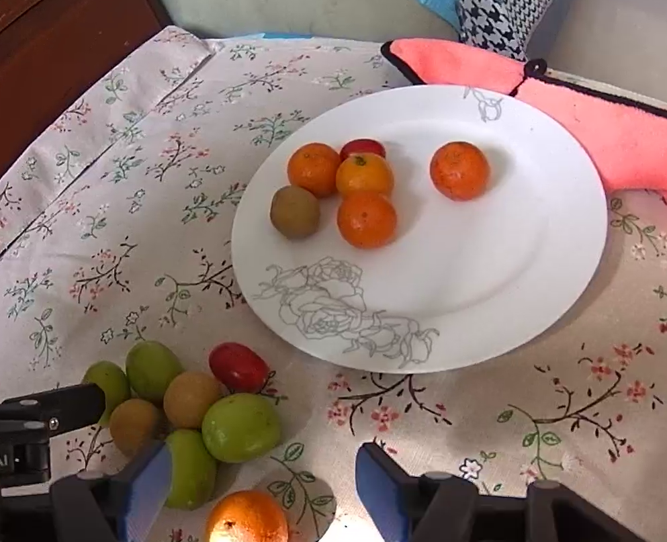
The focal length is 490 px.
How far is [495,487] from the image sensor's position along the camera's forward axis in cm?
18.0

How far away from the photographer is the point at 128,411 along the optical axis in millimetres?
212

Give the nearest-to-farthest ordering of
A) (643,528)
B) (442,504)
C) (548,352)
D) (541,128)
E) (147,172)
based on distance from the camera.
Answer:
(442,504) → (643,528) → (548,352) → (541,128) → (147,172)

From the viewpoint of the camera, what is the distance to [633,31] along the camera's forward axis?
0.917 metres

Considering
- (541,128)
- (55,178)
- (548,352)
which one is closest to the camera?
(548,352)

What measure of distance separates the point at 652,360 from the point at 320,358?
0.517 feet

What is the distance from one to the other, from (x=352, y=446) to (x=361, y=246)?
9.8 cm

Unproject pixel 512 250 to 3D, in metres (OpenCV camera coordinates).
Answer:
(0.088, -0.012, 0.237)

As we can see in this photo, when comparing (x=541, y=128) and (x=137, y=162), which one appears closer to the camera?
(x=541, y=128)

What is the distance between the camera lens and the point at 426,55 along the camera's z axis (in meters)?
0.332

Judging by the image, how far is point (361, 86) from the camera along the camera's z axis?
370mm

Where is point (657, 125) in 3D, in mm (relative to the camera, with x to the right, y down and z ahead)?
(176, -83, 221)

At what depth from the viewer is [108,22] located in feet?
1.428

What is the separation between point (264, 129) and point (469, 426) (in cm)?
26.1

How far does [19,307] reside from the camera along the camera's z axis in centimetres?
30.9

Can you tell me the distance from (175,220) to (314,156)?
4.22 inches

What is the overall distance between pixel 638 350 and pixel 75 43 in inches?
20.22

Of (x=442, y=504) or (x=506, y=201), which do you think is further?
(x=506, y=201)

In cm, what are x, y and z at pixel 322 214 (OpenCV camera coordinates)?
(-0.6, -3.2, 28.2)

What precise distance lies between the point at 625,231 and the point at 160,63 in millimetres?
429

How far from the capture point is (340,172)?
0.268 meters

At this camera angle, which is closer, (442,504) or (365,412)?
(442,504)

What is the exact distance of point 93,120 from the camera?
1.356 ft
